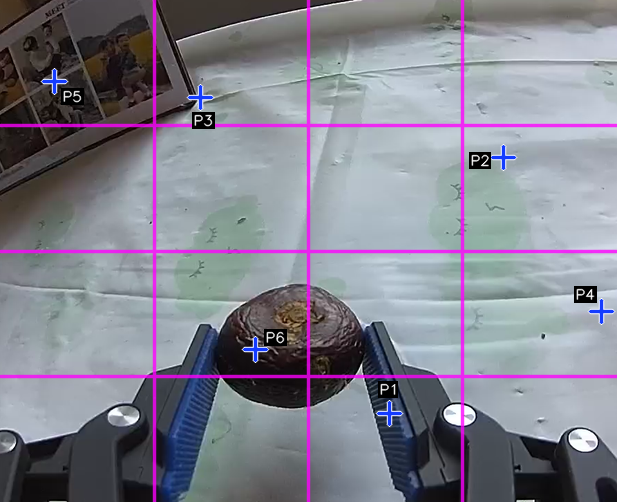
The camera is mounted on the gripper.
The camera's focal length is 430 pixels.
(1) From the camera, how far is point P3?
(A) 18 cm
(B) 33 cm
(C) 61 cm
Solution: B
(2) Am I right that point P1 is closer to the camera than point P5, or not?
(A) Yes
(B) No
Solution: A
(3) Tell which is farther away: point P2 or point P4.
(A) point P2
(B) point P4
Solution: A
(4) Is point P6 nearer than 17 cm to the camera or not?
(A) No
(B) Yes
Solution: B
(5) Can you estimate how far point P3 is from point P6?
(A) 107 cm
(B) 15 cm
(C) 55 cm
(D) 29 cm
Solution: D
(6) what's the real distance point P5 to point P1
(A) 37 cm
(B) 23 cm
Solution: A
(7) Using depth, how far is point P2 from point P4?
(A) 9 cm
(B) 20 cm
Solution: A
